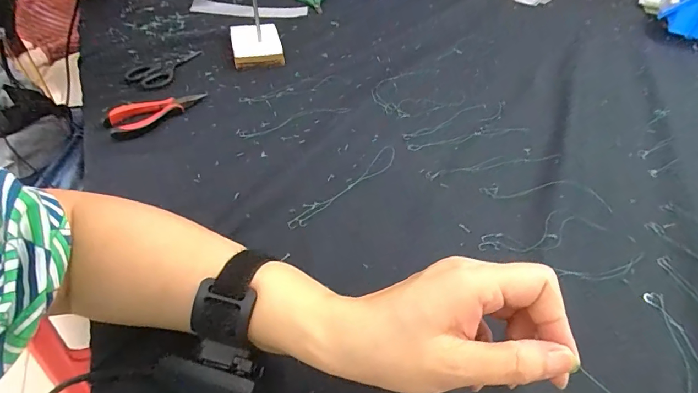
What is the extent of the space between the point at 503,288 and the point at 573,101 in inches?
18.26

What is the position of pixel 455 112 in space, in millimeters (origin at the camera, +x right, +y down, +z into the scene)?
(138, -109, 524)

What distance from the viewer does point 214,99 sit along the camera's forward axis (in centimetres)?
51.6

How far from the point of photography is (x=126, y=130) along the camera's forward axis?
0.45 meters

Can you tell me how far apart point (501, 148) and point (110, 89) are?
1.621 ft

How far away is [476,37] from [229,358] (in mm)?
636

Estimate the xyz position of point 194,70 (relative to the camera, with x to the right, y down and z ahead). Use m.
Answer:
(-0.216, -0.176, 0.565)

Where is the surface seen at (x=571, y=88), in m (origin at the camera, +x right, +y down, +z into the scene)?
(0.323, -0.157, 0.587)

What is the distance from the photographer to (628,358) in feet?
1.00

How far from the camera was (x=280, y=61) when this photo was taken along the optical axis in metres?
0.58

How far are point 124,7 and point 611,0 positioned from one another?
94.0cm

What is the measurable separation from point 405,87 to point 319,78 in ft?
0.39

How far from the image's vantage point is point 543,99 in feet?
1.85

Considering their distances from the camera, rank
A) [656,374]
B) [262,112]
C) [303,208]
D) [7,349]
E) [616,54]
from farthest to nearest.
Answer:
[616,54] → [262,112] → [303,208] → [656,374] → [7,349]

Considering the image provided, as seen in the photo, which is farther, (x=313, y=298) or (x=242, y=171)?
(x=242, y=171)

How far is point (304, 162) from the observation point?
0.44 metres

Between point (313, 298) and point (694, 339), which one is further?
point (694, 339)

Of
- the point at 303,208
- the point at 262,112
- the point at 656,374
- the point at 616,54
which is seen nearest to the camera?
the point at 656,374

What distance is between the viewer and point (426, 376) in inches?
7.88

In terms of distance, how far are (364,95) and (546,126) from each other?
235 millimetres

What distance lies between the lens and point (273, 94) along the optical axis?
0.53m

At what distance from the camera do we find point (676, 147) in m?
0.48

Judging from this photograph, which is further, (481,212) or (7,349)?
(481,212)
